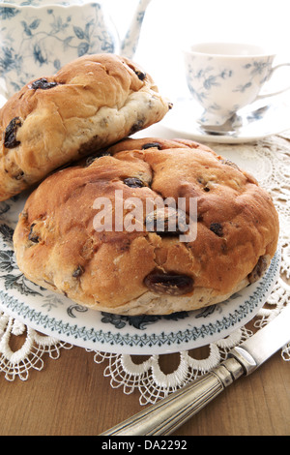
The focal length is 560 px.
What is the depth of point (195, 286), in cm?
26.6
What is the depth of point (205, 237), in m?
0.27
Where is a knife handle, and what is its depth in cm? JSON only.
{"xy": [179, 403], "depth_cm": 26.2}
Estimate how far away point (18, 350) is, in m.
0.29
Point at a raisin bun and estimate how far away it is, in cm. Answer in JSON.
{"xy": [145, 250], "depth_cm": 26.5}
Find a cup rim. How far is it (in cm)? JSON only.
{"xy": [229, 54], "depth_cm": 48.4}
